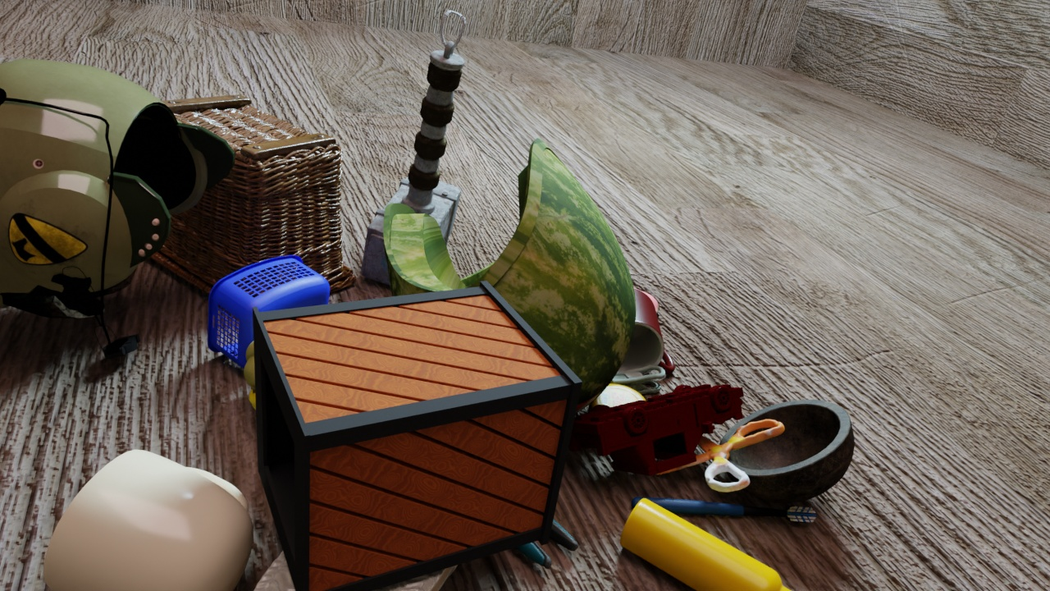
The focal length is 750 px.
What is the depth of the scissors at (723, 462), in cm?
68.8
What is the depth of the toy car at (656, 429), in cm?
69.6
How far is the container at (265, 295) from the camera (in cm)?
75.7
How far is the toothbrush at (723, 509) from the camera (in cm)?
66.7
